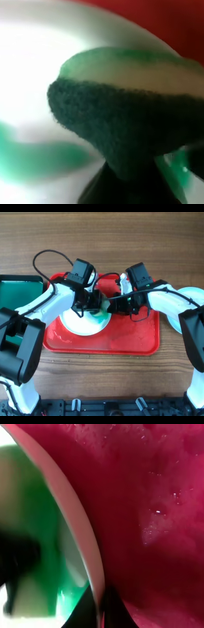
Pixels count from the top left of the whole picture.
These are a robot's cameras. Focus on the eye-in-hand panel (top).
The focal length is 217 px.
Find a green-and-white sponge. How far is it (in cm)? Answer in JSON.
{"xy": [132, 111], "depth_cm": 7.5}
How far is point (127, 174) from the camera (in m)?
0.08
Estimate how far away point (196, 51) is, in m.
0.11
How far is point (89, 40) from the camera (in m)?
0.09
